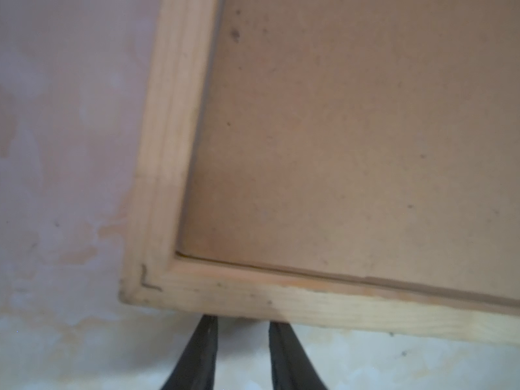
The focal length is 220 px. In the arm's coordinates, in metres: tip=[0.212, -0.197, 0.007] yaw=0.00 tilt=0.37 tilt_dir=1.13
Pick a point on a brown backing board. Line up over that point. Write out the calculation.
Brown backing board: at (379, 163)
Where the gripper would land: (240, 316)
Offset right in the picture ≈ 0.058 m
Offset up in the picture ≈ 0.062 m
Picture right, in the arm's axes = (cos(yaw), sin(yaw)) = (cos(0.00), sin(0.00)) = (1.000, 0.000)
Picture up, in the arm's axes = (-sin(yaw), cos(yaw)) = (0.000, 1.000)
Move = offset right * picture right + offset up * picture up = 0.058 * (1.000, 0.000) + 0.062 * (0.000, 1.000) = (0.058, 0.062) m
New position = tip + move = (0.212, -0.197) + (0.058, 0.062) = (0.270, -0.135) m
Length of the move = sqrt(0.058^2 + 0.062^2) = 0.085 m
Already lined up (within 0.02 m)? 0.085 >= 0.02, so no
